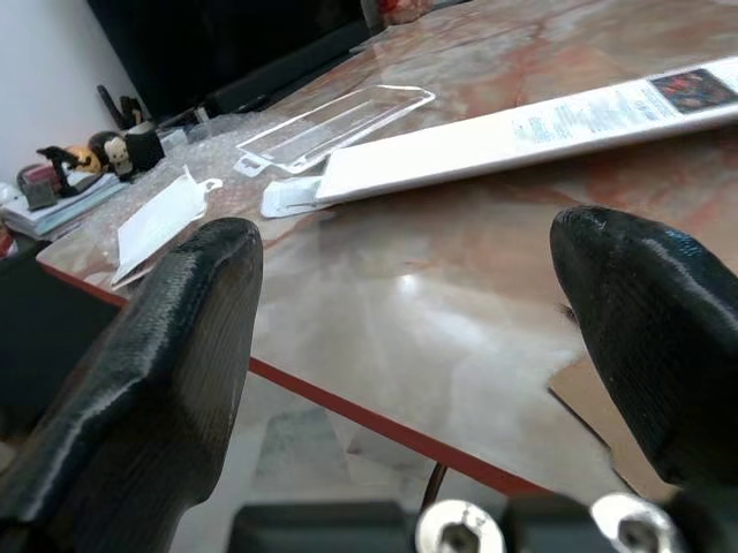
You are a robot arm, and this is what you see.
Question: I want the depth gap: how far behind the point at (393,150) is the point at (461,76)? Give it in inches. Just the number.
Answer: 7.2

Question: Hey, which is nearer the camera, the point at (339,357) or the white box located at (519,131)?
Answer: point at (339,357)

Question: Checking: how far is the white box located at (519,131) from the point at (339,357)? Give it in inches. Just the number.
Answer: 6.7

Question: how far is the point at (604,97) from the point at (393,150) in real life
Give it in inches. Just the number.
Answer: 5.1

Question: Distance between the point at (461,76) and the point at (581,52) please
Give it in inches. Just the number.
Answer: 4.6

Question: Can you tell if the point at (604,97) is closer to the camera than the point at (332,324)?
Answer: No.

Question: How far is the point at (581,52) from where the picture was taken? Give it in inches. Just the number.
Answer: 17.2

